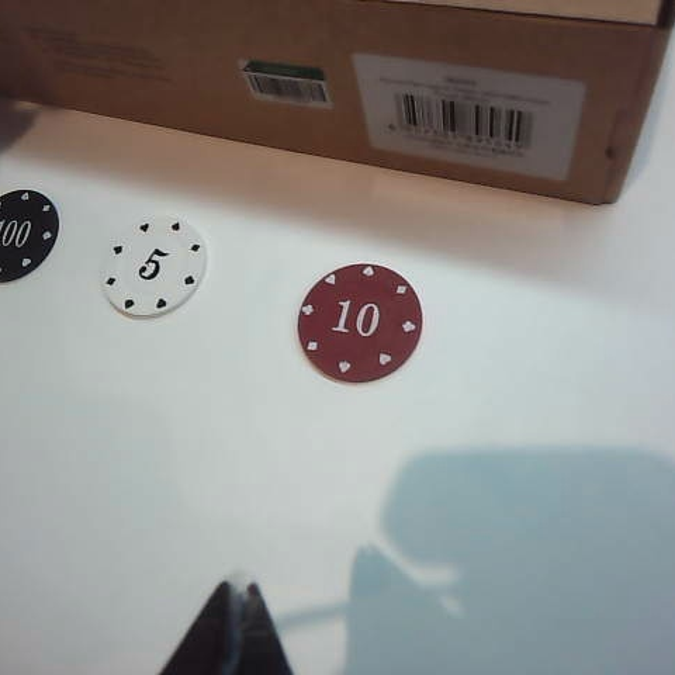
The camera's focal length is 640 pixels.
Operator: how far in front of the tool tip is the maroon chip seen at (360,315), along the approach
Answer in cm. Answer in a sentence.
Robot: The approach depth from the fingertips to the maroon chip seen at (360,315) is about 11.0 cm.
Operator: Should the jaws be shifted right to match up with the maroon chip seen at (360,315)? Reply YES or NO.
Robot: YES
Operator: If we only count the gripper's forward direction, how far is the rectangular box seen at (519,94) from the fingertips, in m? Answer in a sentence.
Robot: The forward offset of the rectangular box seen at (519,94) from the gripper's fingertips along the tool axis is 0.110 m.
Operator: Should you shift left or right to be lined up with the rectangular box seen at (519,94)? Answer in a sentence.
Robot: Relative to the gripper, the rectangular box seen at (519,94) is on the right.
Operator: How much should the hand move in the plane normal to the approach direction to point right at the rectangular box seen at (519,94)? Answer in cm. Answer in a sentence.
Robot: In the gripper's own frame, pointing the fingers straight at the rectangular box seen at (519,94) calls for a shift of 6.3 cm right and 4.9 cm up.
